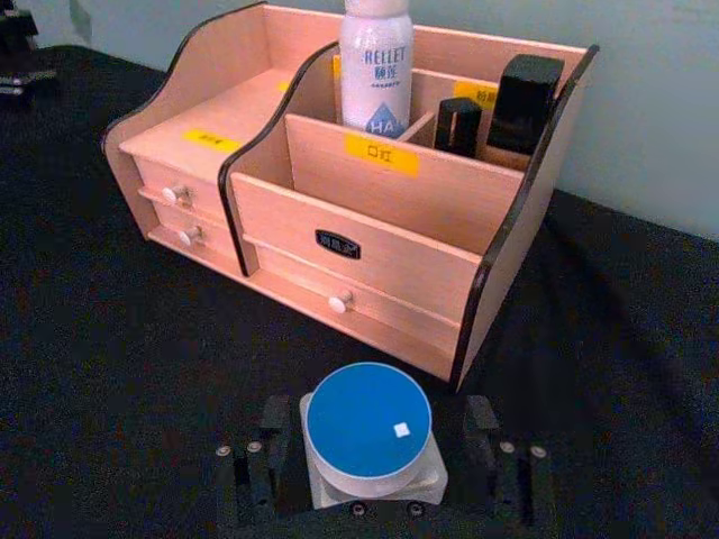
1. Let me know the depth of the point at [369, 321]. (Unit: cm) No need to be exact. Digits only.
29
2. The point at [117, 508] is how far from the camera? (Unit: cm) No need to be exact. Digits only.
22
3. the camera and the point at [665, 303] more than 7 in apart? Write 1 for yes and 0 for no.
1
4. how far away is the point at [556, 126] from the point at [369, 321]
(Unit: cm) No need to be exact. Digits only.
16
